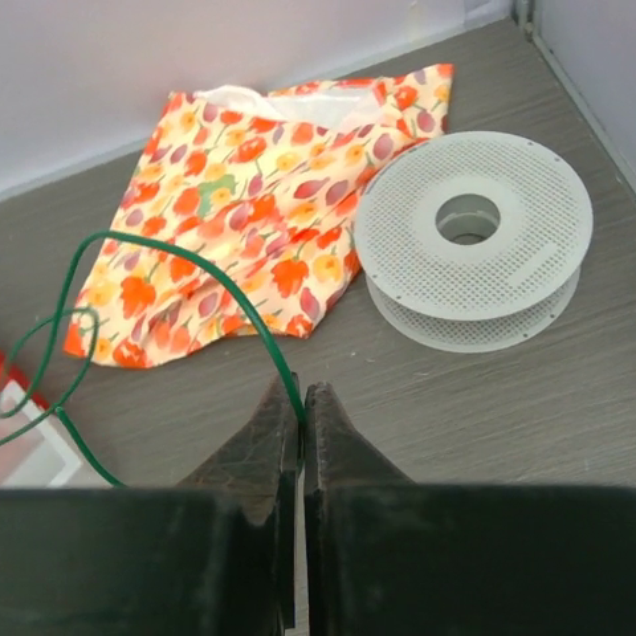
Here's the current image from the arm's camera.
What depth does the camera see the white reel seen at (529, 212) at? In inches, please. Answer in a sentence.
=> The white reel seen at (529, 212) has a depth from the camera of 19.1 inches.
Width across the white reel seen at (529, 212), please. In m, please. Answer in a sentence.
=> The width across the white reel seen at (529, 212) works out to 0.193 metres.
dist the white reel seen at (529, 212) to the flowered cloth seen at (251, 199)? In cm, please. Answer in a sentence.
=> From the white reel seen at (529, 212) to the flowered cloth seen at (251, 199) it is 27.4 centimetres.
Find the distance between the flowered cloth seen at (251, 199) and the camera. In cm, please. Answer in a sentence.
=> From where the picture was taken, the flowered cloth seen at (251, 199) is about 59.5 centimetres away.
